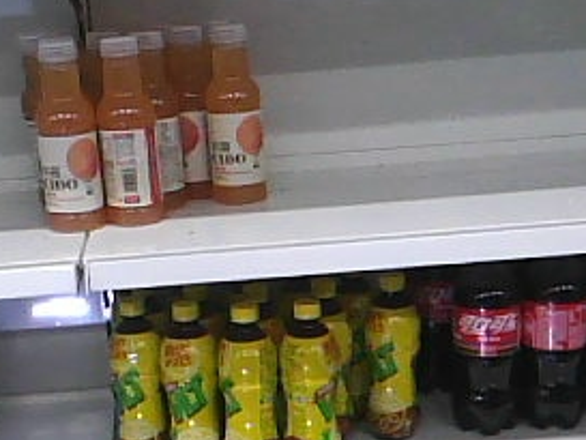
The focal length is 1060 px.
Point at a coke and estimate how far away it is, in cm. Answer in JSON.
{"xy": [486, 325], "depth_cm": 122.4}
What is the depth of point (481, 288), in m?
1.23
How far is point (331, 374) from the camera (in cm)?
116.7
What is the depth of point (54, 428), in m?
1.38
